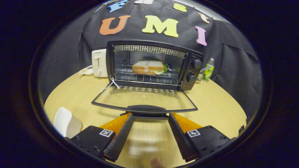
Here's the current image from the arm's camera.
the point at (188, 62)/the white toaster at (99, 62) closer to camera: the point at (188, 62)
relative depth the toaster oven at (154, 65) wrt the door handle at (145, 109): 10.0 cm
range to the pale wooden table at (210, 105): 22.6 cm
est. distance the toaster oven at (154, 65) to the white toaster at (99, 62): 25.4 cm
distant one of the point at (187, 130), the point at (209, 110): the point at (209, 110)
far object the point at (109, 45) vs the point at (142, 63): the point at (142, 63)
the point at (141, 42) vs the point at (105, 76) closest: the point at (141, 42)
